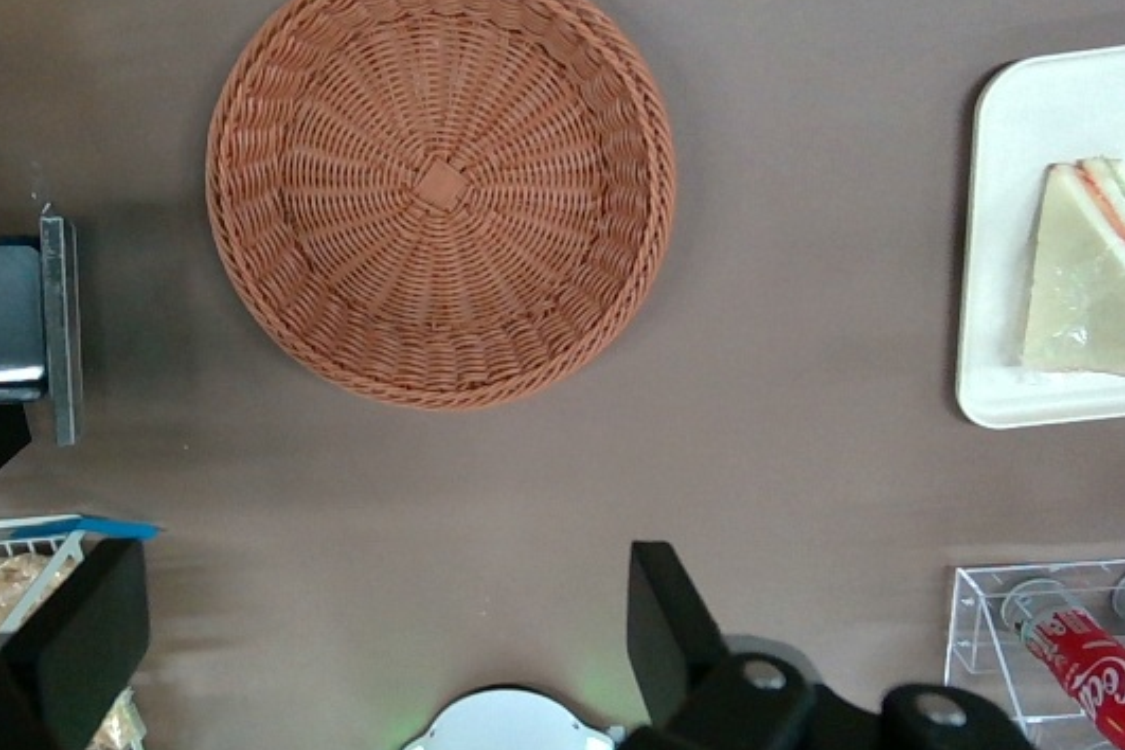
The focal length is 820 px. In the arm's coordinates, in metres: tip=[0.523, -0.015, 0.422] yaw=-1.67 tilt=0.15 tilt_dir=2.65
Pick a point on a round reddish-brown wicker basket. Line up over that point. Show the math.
Round reddish-brown wicker basket: at (441, 157)
Where the gripper would land: (466, 187)
Error right in the picture: about -0.016 m
Error up in the picture: about 0.021 m
Picture right, in the arm's axes = (cos(yaw), sin(yaw)) = (cos(-1.67), sin(-1.67)) = (-0.099, -0.995)
Picture up, in the arm's axes = (-sin(yaw), cos(yaw)) = (0.995, -0.099)
Move = error right * picture right + error up * picture up = -0.016 * (-0.099, -0.995) + 0.021 * (0.995, -0.099) = (0.022, 0.014) m
New position = tip + move = (0.523, -0.015) + (0.022, 0.014) = (0.545, -0.001) m
Distance to move = sqrt(0.022^2 + 0.014^2) = 0.026 m
Lined up before moving (within 0.02 m)? 0.026 >= 0.02, so no
